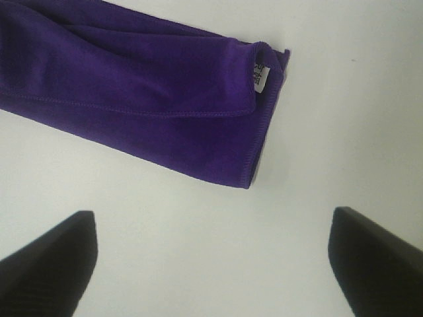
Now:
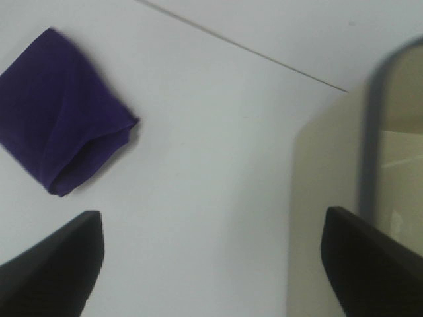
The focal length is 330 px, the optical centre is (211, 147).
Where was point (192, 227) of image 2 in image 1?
[289, 217]
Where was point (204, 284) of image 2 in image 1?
[309, 292]
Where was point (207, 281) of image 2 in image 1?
[312, 287]
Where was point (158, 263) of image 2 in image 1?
[245, 262]
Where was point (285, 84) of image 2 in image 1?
out of view
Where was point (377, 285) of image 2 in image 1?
on the gripper
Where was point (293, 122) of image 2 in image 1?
out of view
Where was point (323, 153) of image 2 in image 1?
out of view
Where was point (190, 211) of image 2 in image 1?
[286, 195]
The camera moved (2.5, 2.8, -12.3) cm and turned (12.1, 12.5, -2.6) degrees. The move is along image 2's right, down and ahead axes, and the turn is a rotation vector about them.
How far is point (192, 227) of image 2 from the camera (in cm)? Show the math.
Match in image 1: (289, 217)
Lens distortion: small
Corrected for the turn = (289, 217) rotated by (-12.1, -12.5, 2.6) degrees = (213, 294)
Disparity in y = 294 − 227 = 67 px
Pixels from centre = 294 − 147 = 147 px
Depth = (focal length × move down − pixels from centre × move ahead) / disparity = (330 × 2.8 − 147 × (-12.3)) / 67 = (924 − (-1808.1)) / 67 = 2732.1 / 67 = 40.8 cm
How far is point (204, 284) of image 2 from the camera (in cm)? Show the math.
Match in image 1: (309, 292)
Lens distortion: small
Corrected for the turn = (309, 292) rotated by (-12.1, -12.5, 2.6) degrees = (233, 380)
Disparity in y = 380 − 284 = 96 px
Pixels from centre = 380 − 147 = 233 px
Depth = (focal length × move down − pixels from centre × move ahead) / disparity = (330 × 2.8 − 233 × (-12.3)) / 96 = (924 − (-2865.9)) / 96 = 3789.9 / 96 = 39.5 cm
